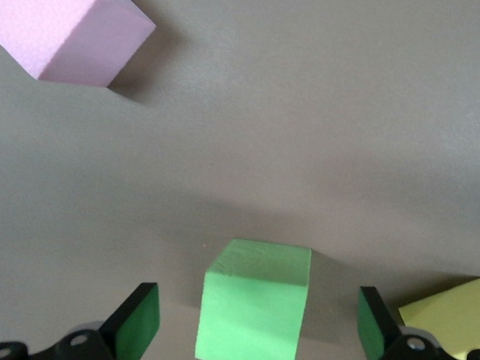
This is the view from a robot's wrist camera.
offset to the yellow block at (471, 315), gripper frame (centimeters; count left and up and forward as positive) = (-12.8, -2.8, +4.1)
the green block at (257, 280) alignment move from the gripper's centerline (centimeters; use signs: + is left and up) = (+0.3, +0.0)
forward gap from the jaw tips along the approach axis to the green block at (257, 280) (centimeters) = 2.6
